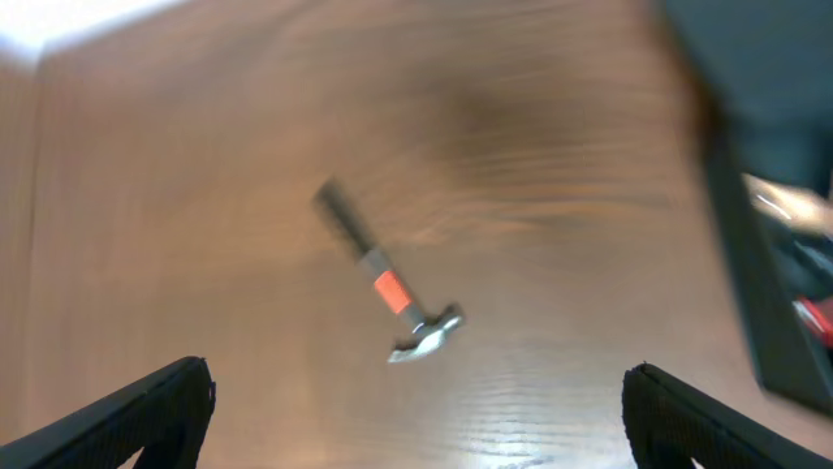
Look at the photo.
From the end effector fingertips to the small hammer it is 10.6 inches.
